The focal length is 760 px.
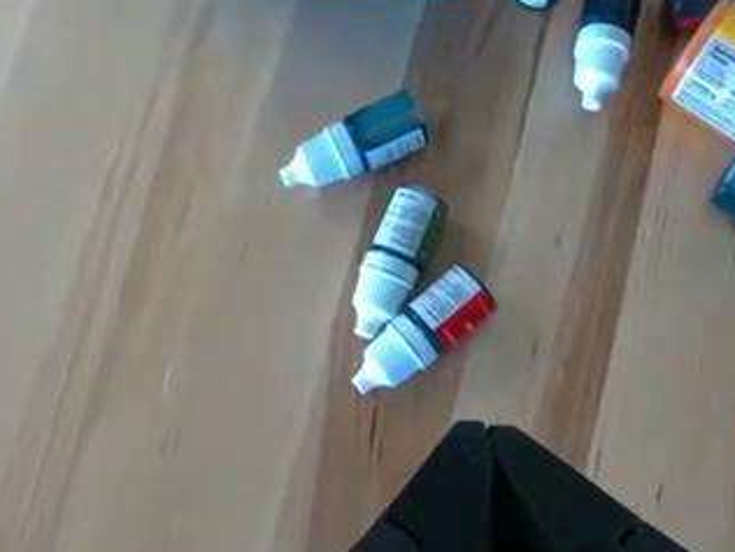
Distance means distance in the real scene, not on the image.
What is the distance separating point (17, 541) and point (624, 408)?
19.3 cm

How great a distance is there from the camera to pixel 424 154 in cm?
25.6

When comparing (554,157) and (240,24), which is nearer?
(554,157)

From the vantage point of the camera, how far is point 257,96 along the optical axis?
26.7 centimetres

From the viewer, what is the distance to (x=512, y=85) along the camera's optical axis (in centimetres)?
25.9

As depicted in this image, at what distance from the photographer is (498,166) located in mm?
253

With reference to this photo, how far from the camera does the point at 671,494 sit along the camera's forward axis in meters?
0.220

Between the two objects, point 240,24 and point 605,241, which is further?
point 240,24

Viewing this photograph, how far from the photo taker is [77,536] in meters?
0.235

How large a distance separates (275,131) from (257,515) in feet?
0.416

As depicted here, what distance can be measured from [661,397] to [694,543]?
45mm

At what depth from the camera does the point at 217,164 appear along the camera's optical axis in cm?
26.2

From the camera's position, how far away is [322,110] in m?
0.264

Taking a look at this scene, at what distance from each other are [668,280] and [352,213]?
106 millimetres

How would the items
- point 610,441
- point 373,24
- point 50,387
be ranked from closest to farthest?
point 610,441 → point 50,387 → point 373,24

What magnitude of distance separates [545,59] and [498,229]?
63mm

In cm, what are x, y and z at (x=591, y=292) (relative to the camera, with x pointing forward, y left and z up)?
(23.9, -7.3, -0.5)

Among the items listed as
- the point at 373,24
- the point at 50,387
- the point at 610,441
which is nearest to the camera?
the point at 610,441

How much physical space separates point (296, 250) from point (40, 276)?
8.5 cm

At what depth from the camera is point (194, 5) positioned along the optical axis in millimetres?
278

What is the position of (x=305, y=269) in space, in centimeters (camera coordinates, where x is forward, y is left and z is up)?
(25.0, 2.0, 0.2)

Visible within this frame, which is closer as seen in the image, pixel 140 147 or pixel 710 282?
pixel 710 282

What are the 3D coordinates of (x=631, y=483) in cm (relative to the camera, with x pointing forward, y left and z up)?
(22.2, -8.1, -6.4)
